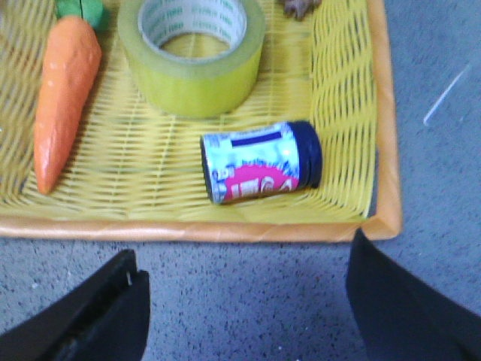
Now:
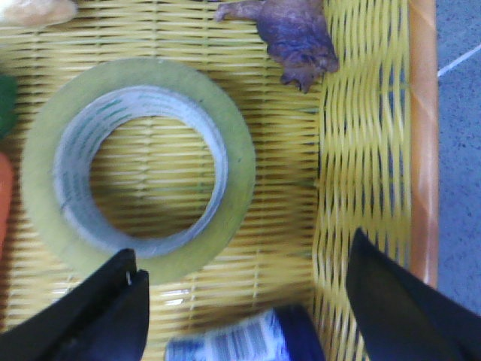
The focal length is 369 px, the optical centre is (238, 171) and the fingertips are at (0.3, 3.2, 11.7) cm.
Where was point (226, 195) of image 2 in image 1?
[246, 36]
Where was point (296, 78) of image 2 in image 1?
[294, 6]
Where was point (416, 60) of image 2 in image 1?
out of view
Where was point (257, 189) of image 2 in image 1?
[268, 75]
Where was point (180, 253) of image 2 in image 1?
[216, 63]
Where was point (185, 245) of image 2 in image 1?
[218, 60]
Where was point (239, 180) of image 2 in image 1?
[254, 29]
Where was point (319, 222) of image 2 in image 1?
[314, 96]
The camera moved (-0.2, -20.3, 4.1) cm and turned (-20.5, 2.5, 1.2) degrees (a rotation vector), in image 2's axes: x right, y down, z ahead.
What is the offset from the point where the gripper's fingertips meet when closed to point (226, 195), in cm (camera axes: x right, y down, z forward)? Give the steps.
Same point in image 1: (246, 36)
Lens distortion: small
Without the rotation = (246, 36) rotated by (20.5, -2.5, -1.2) degrees = (225, -145)
Shift in y = -145 − 195 = -340 px
Pixels from centre = -145 − 171 = -316 px
Depth = (focal length × move down − pixels from centre × move ahead) ÷ shift = (369 × (-20.3) − (-316) × 4.1) ÷ (-340) = (-7490.7 − (-1295.6)) ÷ (-340) = -6195.1 ÷ (-340) = 18.2 cm
Right of the camera = (x − centre x) × depth ÷ focal length = (226 − 238) × 18.2 ÷ 369 = -0.6 cm
Down from the camera = (y − centre y) × depth ÷ focal length = (195 − 171) × 18.2 ÷ 369 = 1.2 cm
From the fingertips = (right, down, depth) − fingertips = (-0.6, 1.2, 18.2) − (0.3, 3.2, 11.7) = (-0.9, -2.0, 6.5) cm
Is that point where the fingertips would close? no
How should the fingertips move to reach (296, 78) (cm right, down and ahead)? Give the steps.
Same point in image 1: (294, 6)
Lens distortion: small
Without the rotation = (294, 6) rotated by (20.5, -2.5, -1.2) degrees = (285, -192)
Shift in y = -192 − 78 = -270 px
Pixels from centre = -192 − 171 = -363 px
Depth = (focal length × move down − pixels from centre × move ahead) ÷ shift = (369 × (-20.3) − (-363) × 4.1) ÷ (-270) = (-7490.7 − (-1488.3)) ÷ (-270) = -6002.4 ÷ (-270) = 22.2 cm
Right of the camera = (x − centre x) × depth ÷ focal length = (296 − 238) × 22.2 ÷ 369 = 3.5 cm
Down from the camera = (y − centre y) × depth ÷ focal length = (78 − 171) × 22.2 ÷ 369 = -5.6 cm
From the fingertips = (right, down, depth) − fingertips = (3.5, -5.6, 22.2) − (0.3, 3.2, 11.7) = (3.2, -8.8, 10.5) cm
Is that point where the fingertips would close? no
